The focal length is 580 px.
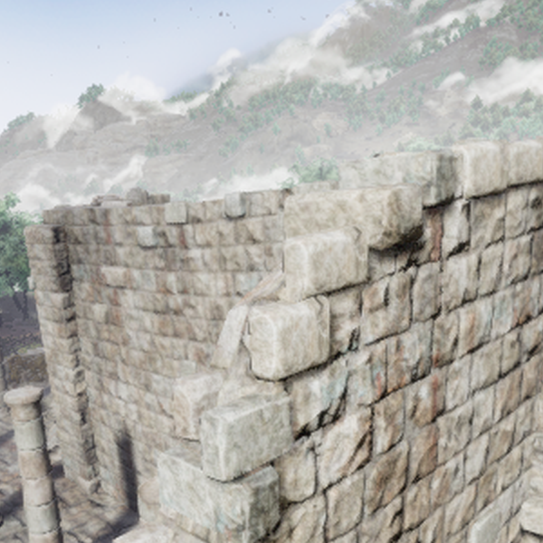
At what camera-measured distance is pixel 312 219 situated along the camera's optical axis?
412cm

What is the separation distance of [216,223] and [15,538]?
8.14 metres

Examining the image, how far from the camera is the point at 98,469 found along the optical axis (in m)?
13.4

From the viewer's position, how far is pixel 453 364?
4.80m

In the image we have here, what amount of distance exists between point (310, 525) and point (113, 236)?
8.90 metres

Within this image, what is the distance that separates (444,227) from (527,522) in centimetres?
372

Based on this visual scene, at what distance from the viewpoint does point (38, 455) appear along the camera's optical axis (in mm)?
8911

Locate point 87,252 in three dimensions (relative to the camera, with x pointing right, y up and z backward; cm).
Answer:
(-396, 38, -1207)

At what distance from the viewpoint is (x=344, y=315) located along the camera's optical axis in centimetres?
374

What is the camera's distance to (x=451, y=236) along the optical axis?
464 cm

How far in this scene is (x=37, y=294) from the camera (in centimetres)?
1313

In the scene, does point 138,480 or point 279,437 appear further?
point 138,480

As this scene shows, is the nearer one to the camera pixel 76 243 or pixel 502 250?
pixel 502 250

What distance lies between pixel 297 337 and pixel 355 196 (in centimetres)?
107

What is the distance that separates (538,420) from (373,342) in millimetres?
3300

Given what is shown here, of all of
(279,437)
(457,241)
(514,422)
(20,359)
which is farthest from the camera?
(20,359)

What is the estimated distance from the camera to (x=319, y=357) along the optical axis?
348cm

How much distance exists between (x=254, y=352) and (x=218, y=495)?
2.72 ft

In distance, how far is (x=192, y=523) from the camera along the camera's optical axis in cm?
323

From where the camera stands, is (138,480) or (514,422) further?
(138,480)

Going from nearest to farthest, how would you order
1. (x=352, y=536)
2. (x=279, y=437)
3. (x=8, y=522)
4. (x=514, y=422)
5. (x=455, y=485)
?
1. (x=279, y=437)
2. (x=352, y=536)
3. (x=455, y=485)
4. (x=514, y=422)
5. (x=8, y=522)

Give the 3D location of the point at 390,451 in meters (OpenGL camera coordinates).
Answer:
(0.83, -1.31, -4.20)

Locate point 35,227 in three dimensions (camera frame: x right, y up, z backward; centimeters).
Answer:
(-536, 98, -1262)
